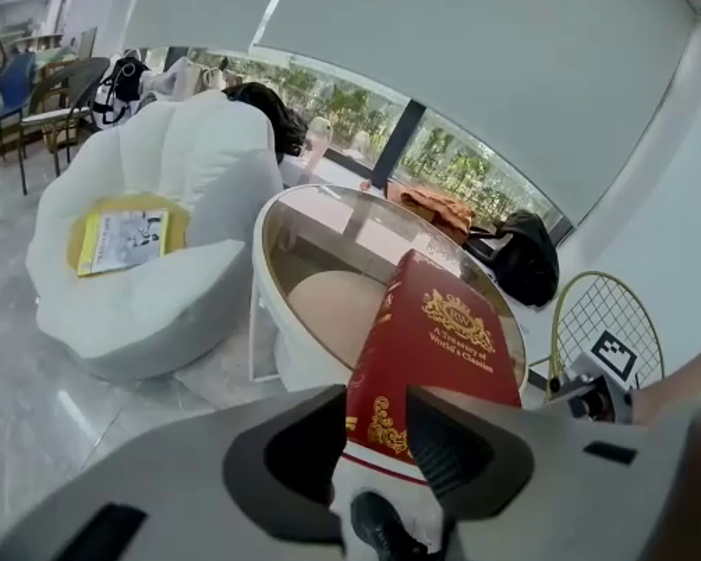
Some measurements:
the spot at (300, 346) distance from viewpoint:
191mm.
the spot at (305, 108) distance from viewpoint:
1126mm.
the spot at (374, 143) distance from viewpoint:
1115mm.
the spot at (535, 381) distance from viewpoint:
862mm.
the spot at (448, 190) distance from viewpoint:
1008mm.
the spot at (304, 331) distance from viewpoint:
194mm.
